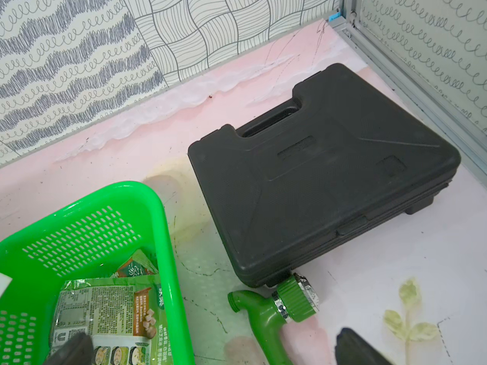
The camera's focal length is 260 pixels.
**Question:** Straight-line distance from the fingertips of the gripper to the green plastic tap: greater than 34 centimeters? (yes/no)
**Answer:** No

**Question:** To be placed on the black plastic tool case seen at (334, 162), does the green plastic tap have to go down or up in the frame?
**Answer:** Up

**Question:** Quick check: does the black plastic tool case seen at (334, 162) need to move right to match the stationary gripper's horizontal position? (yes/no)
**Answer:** No

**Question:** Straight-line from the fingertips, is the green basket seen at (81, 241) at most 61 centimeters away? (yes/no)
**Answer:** Yes

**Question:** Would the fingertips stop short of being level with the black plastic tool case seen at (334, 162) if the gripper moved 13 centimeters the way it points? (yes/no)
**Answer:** Yes

